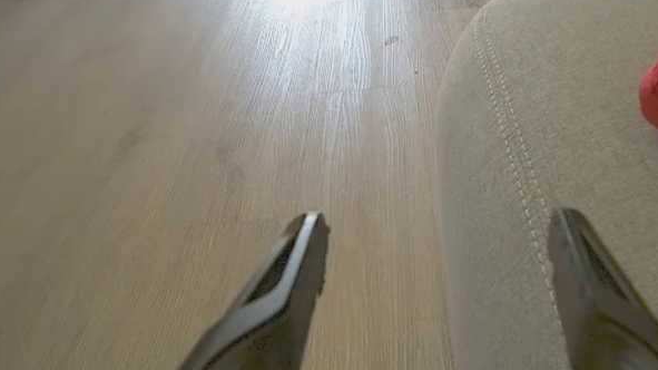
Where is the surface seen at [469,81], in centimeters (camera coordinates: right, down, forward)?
(9.0, -6.6, 34.4)

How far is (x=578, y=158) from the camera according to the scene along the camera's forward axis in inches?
9.35

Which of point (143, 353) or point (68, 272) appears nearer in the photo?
point (143, 353)

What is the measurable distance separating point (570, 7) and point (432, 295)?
36.9 cm

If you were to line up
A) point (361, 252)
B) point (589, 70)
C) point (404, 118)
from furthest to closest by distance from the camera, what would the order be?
1. point (404, 118)
2. point (361, 252)
3. point (589, 70)

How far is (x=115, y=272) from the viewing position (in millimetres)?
736

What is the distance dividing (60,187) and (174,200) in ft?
0.619

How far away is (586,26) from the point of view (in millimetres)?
313

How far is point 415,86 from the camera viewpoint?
0.933 metres

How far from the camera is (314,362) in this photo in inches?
23.08

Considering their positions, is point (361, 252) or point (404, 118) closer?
point (361, 252)

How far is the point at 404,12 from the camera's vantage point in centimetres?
115.8

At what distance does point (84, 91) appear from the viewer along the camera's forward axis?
1101mm

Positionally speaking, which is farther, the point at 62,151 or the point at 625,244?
the point at 62,151

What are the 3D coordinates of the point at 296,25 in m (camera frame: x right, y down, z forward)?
(-0.067, -0.338, 1.183)

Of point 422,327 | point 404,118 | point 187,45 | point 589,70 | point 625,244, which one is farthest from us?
point 187,45

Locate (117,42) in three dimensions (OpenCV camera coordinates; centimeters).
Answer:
(-44.0, -30.2, 124.4)

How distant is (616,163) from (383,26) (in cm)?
95.3

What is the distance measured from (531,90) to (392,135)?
555 millimetres

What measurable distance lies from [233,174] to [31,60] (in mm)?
665

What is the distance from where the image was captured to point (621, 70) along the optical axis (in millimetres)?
267

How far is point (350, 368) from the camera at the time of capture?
574 mm

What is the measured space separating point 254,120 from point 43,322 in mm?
402
